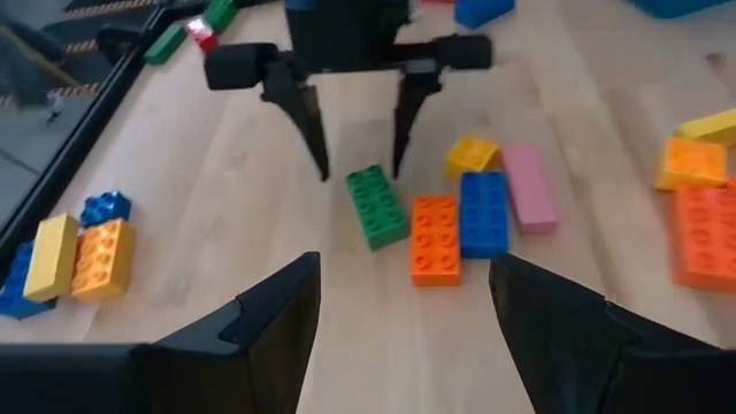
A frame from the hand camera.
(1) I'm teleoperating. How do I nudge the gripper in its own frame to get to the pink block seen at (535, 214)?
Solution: Right: 4.1 inches, down: 1.4 inches, forward: 5.7 inches.
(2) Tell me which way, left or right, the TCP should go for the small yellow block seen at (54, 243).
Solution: Left.
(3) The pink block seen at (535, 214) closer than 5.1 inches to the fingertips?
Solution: Nope.
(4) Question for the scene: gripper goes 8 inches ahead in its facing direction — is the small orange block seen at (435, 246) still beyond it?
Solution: Nope.
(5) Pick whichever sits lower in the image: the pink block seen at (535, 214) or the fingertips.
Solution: The fingertips.
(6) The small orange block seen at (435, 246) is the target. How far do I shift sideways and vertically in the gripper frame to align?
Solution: Right: 1.3 inches, down: 2.1 inches.
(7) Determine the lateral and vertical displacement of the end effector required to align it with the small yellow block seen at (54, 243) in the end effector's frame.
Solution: Left: 10.5 inches, down: 2.8 inches.
